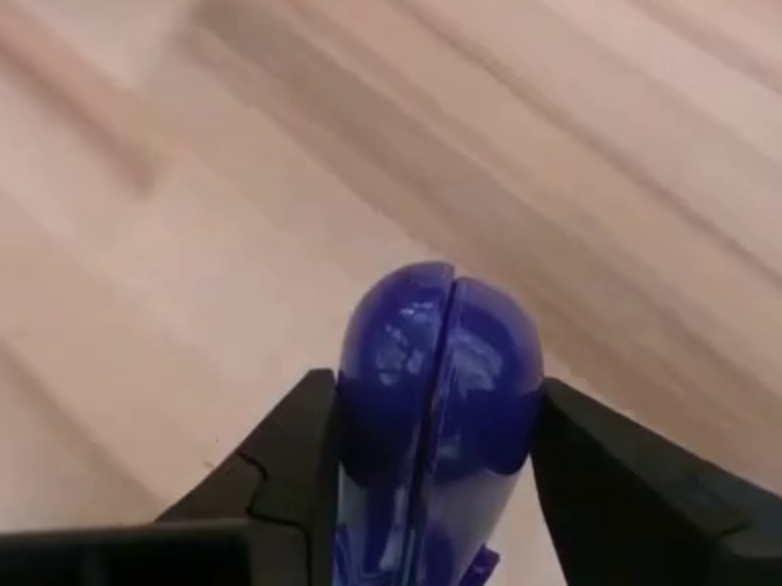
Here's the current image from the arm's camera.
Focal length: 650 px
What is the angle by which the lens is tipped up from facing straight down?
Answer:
About 12°
